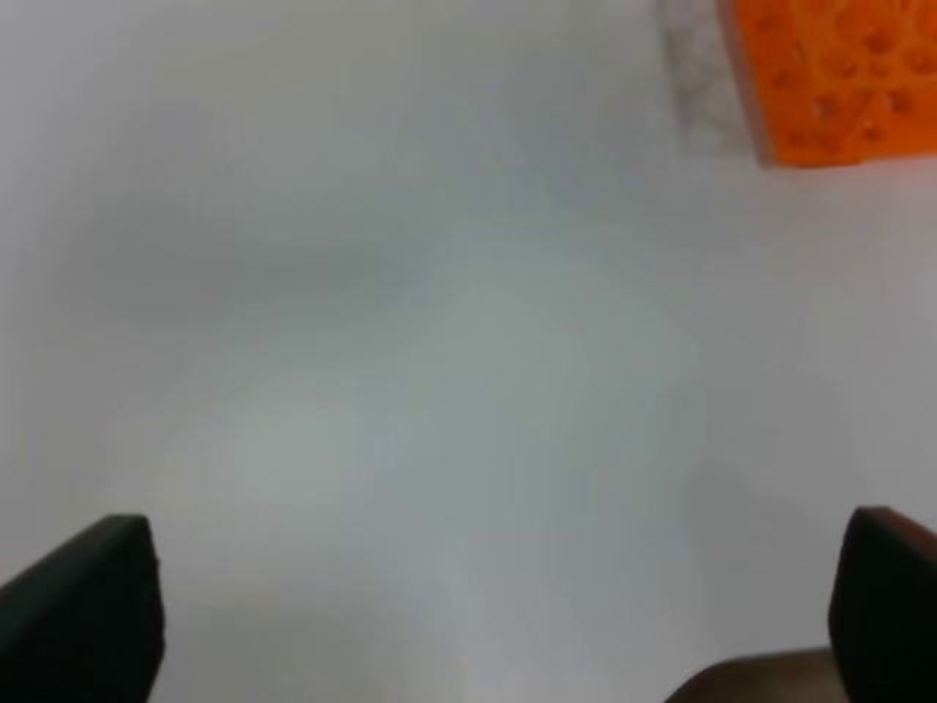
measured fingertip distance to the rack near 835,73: 33.9 cm
